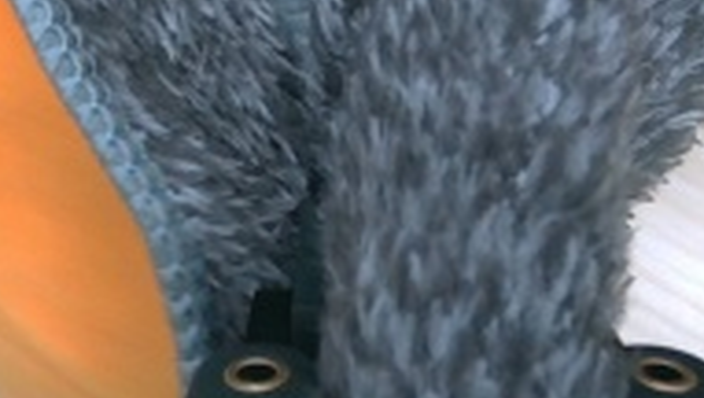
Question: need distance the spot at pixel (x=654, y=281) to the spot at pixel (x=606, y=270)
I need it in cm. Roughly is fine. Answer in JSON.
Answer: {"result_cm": 14}

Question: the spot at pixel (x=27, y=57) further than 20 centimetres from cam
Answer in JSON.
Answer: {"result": false}

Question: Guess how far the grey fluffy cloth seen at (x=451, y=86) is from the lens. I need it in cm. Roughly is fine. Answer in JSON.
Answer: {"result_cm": 8}

